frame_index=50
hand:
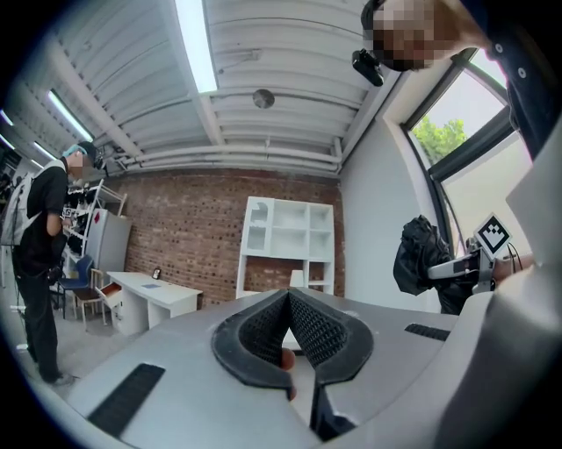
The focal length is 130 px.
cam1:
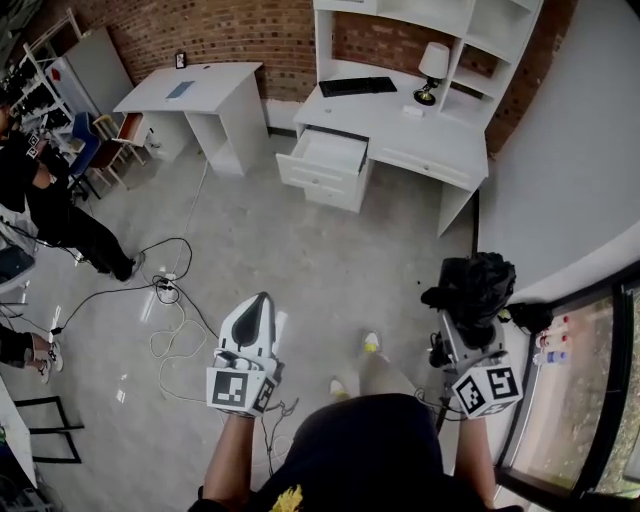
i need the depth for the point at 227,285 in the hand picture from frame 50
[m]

1.48 meters

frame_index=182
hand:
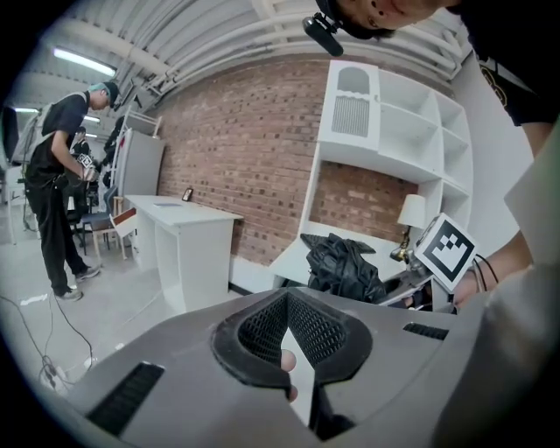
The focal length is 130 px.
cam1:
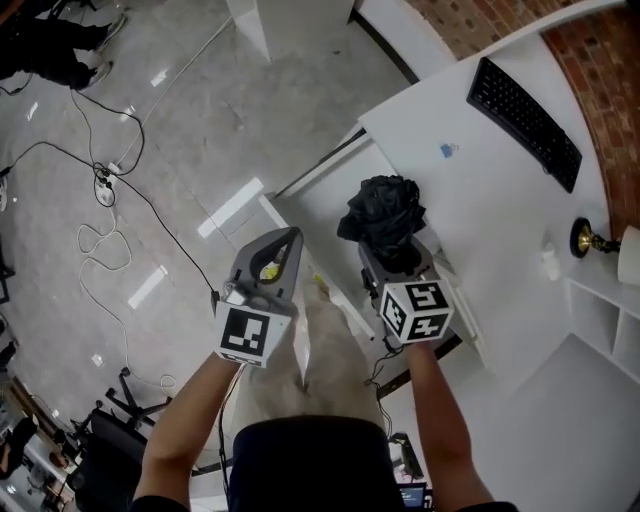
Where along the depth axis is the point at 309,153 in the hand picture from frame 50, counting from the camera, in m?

1.53 meters

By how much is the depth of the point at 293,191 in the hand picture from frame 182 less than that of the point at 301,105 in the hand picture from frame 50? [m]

0.29 meters

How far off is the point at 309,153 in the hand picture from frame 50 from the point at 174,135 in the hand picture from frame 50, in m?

2.13 meters

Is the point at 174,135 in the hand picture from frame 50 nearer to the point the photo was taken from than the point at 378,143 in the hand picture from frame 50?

No

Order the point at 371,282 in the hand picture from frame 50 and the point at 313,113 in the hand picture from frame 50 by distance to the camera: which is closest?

The point at 371,282 in the hand picture from frame 50

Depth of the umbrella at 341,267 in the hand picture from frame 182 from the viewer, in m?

0.18 meters

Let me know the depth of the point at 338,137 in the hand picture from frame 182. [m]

0.54 meters

